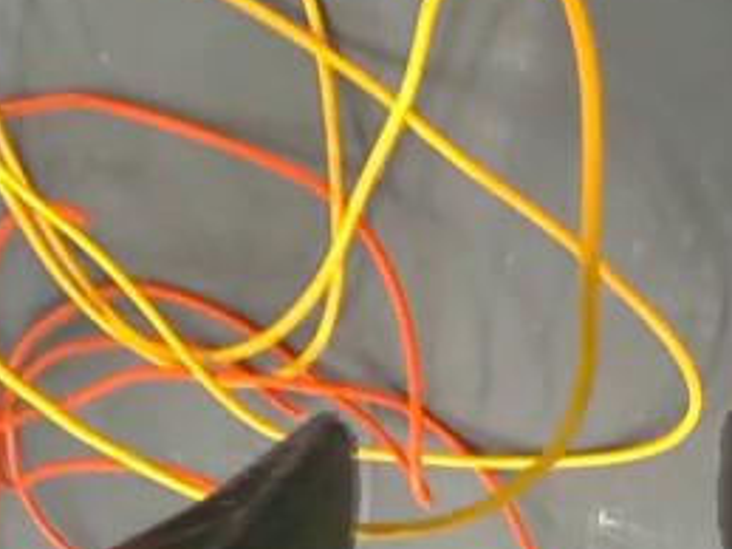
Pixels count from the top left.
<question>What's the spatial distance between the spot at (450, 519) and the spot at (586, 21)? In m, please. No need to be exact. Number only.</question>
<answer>0.11</answer>
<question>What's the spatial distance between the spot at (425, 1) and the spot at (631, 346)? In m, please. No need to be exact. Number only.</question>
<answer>0.07</answer>
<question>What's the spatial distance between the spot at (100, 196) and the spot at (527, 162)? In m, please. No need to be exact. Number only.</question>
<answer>0.09</answer>
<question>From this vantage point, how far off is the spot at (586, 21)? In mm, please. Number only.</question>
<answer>170</answer>
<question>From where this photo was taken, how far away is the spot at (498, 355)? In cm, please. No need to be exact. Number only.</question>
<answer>21</answer>
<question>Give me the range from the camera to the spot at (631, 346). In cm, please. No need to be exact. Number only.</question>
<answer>19</answer>
